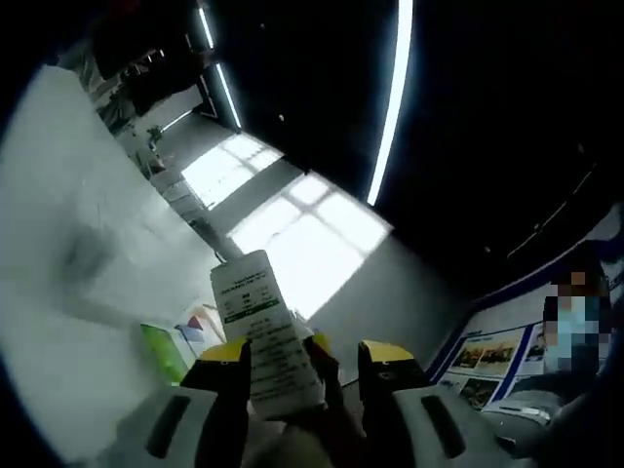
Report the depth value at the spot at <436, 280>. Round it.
The camera is 2.51 m from the spot at <436, 280>.
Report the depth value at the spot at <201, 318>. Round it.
The camera is 0.34 m from the spot at <201, 318>.
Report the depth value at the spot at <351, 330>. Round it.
The camera is 2.36 m from the spot at <351, 330>.
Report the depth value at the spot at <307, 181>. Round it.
The camera is 3.46 m from the spot at <307, 181>.
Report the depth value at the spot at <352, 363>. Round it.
The camera is 2.17 m from the spot at <352, 363>.
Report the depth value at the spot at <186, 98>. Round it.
The camera is 3.94 m from the spot at <186, 98>.
